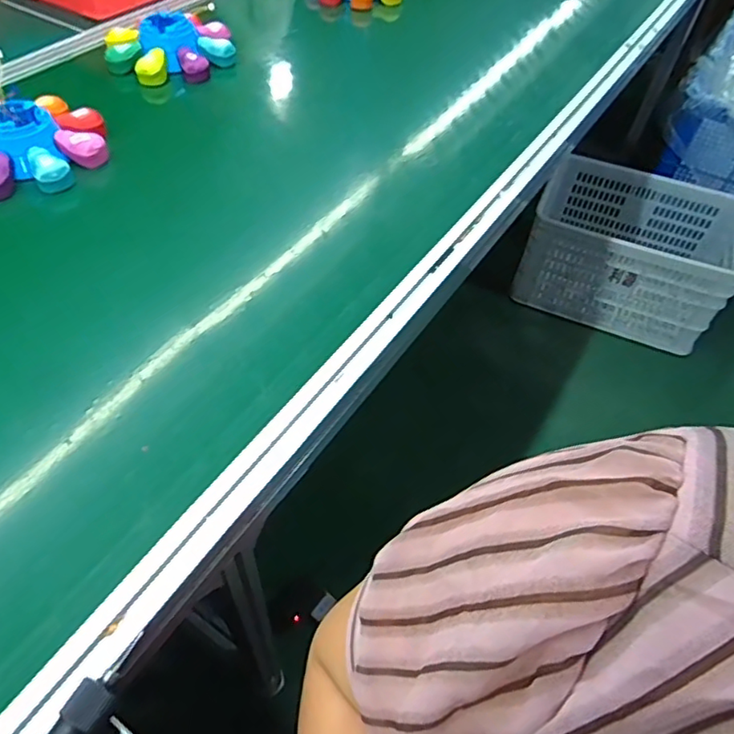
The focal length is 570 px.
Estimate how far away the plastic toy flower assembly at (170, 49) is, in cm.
100.9
